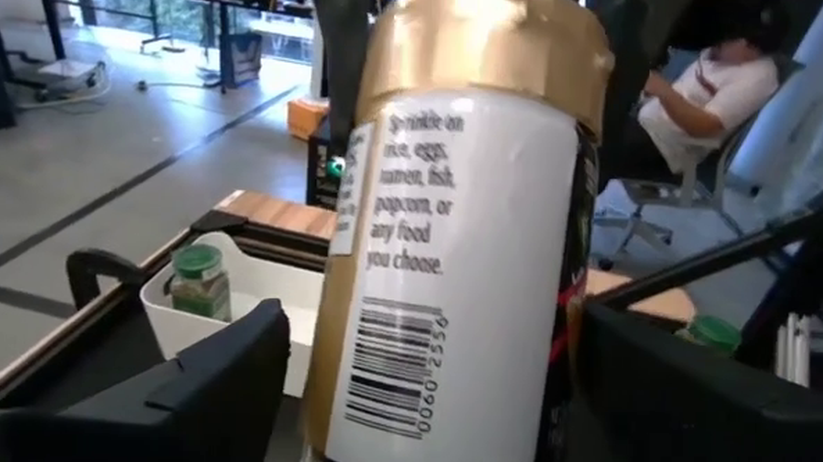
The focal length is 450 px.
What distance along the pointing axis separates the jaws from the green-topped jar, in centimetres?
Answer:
28.3 cm.
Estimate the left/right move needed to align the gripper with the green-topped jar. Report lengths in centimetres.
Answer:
Left by 18.5 cm.
